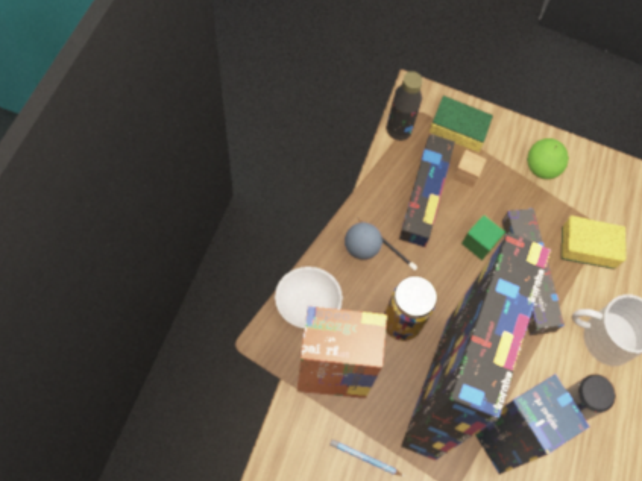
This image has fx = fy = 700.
Prompt: Quick one: depth of the sponge located at (460, 123)?
[A] 115.9cm [B] 249.8cm
Response: [A] 115.9cm

Prompt: The box located at (531, 427) — depth?
[A] 78.5cm [B] 126.4cm
Response: [A] 78.5cm

Prompt: So how far away from us is the jar located at (410, 308) in this picture?
[A] 92.7cm [B] 20.8cm [C] 43.9cm
Response: [A] 92.7cm

Prompt: Give me the depth of the bowl located at (307, 292).
[A] 47.8cm [B] 104.7cm [C] 21.8cm
Response: [B] 104.7cm

Prompt: Need depth of point (618, 137) from the camera.
[A] 209.2cm [B] 112.6cm
Response: [A] 209.2cm

